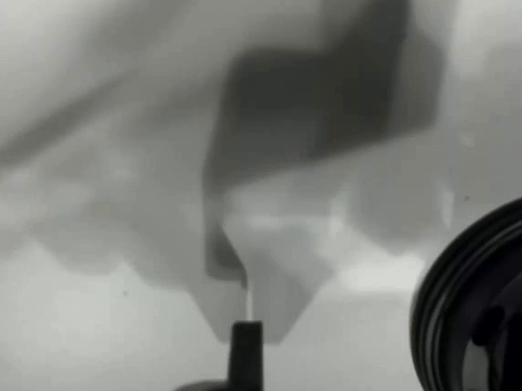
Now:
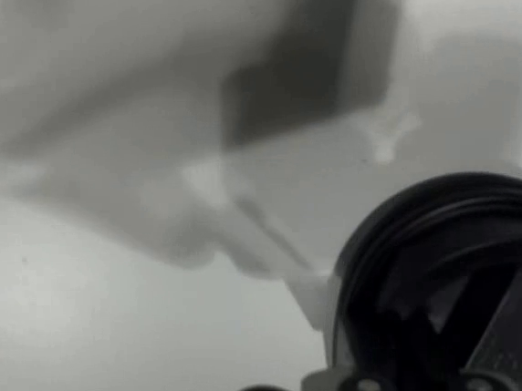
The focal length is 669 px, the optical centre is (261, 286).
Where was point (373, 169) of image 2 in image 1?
[426, 185]
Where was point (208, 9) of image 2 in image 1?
[267, 35]
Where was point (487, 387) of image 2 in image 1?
on the gripper
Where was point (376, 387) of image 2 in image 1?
on the gripper
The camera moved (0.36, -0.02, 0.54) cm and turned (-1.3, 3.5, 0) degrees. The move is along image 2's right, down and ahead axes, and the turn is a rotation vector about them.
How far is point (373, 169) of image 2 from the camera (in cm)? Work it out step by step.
In image 1: (426, 185)
Lens distortion: small
With the camera's turn undone = (426, 185) rotated by (1.3, -3.5, 0) degrees = (384, 171)
Parallax in x = 384 - 373 = 11 px
Pixels from centre = 384 - 261 = 123 px
Depth = (focal length · move right - pixels from centre · move ahead) / parallax = (669 · 0.36 - 123 · 0.54) / 11 = (240.84 - 66.42) / 11 = 174.42 / 11 = 15.9 cm
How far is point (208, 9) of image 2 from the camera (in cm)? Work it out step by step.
In image 1: (267, 35)
Lens distortion: small
With the camera's turn undone = (267, 35) rotated by (1.3, -3.5, 0) degrees = (226, 17)
Parallax in x = 226 - 208 = 18 px
Pixels from centre = 226 - 261 = -35 px
Depth = (focal length · move right - pixels from centre · move ahead) / parallax = (669 · 0.36 - (-35) · 0.54) / 18 = (240.84 - (-18.9)) / 18 = 259.74 / 18 = 14.4 cm
